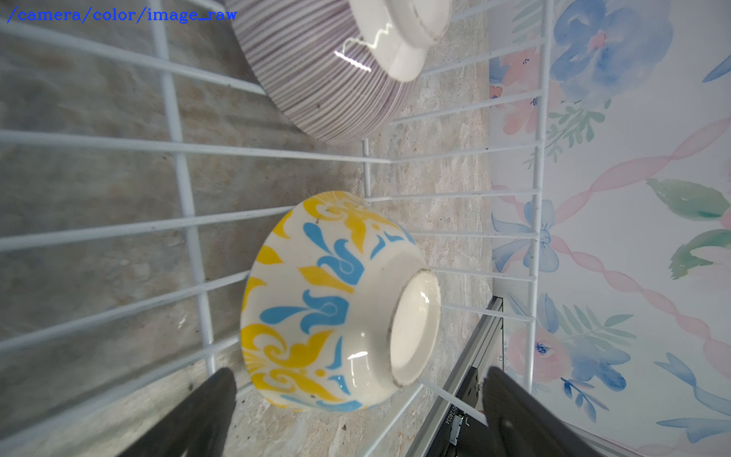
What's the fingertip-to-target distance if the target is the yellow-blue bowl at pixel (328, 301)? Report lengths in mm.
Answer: 30 mm
